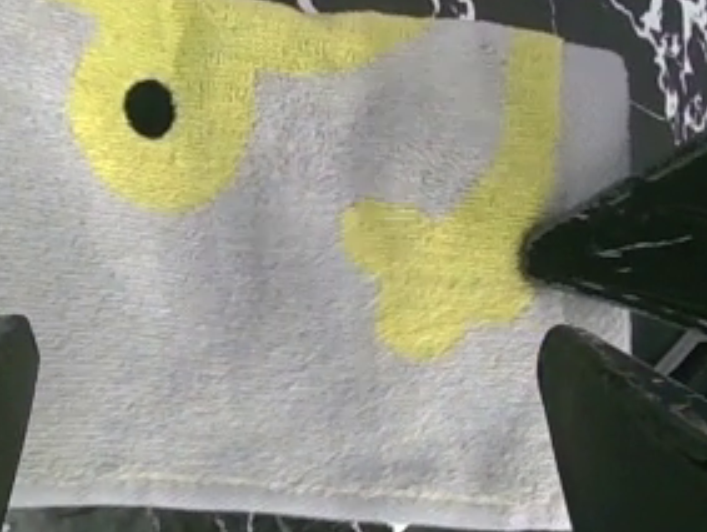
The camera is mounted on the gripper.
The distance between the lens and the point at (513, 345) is 24.3 centimeters.
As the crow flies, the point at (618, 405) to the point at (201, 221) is 13.4 centimeters.
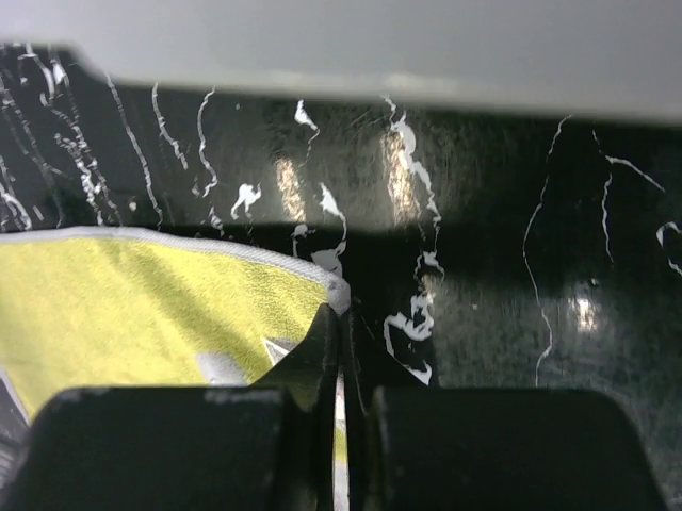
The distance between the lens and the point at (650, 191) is 11.5 centimeters.
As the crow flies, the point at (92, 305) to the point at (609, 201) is 30.4 centimeters.
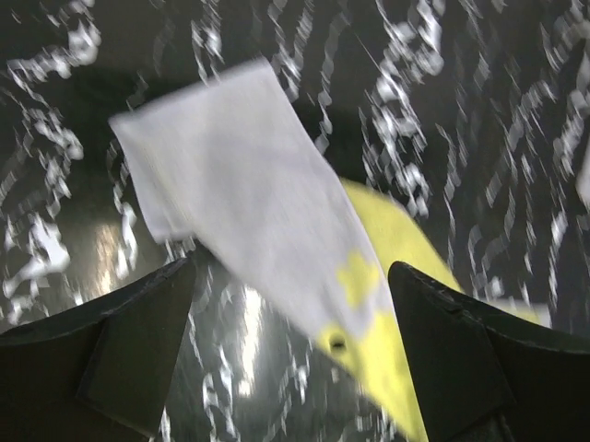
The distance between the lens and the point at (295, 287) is 31.0 centimeters.
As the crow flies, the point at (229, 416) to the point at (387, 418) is 15.4 centimeters.
